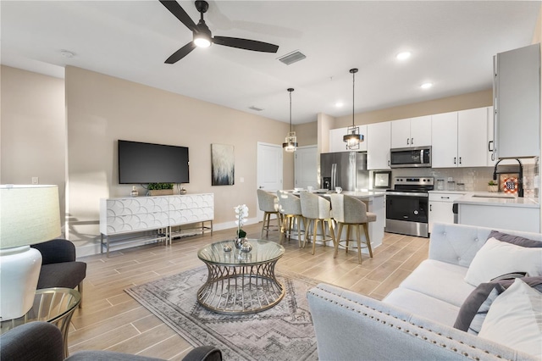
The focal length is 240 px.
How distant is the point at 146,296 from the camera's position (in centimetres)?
240

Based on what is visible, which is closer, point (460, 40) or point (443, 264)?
point (443, 264)

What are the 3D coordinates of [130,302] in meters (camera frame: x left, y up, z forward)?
(1.33, -1.16, 2.29)

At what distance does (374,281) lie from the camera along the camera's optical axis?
2740mm

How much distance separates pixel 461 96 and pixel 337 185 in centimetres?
305

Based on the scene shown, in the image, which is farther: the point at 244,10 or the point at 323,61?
the point at 323,61

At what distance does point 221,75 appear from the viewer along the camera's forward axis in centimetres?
396

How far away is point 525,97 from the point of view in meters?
2.13

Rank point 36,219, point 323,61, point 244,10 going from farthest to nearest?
1. point 323,61
2. point 244,10
3. point 36,219

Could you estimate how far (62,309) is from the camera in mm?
1181

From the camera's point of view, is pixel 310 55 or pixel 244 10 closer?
pixel 244 10

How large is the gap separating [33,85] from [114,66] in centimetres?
148

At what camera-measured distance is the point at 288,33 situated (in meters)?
2.80

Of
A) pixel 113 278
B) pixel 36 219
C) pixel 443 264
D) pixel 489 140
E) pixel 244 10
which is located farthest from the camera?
pixel 489 140

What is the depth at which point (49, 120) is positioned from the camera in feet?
13.2

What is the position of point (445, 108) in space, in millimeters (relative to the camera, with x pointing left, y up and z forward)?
(-3682, 1525, 5086)

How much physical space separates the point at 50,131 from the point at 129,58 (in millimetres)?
2016

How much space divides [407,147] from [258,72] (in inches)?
140

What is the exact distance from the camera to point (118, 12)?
2.44 metres

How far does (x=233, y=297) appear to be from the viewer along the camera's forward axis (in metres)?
2.35

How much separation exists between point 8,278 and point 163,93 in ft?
14.0

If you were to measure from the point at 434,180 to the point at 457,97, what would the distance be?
173 cm

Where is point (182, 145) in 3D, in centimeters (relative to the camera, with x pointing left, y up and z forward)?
(180, 72, 492)
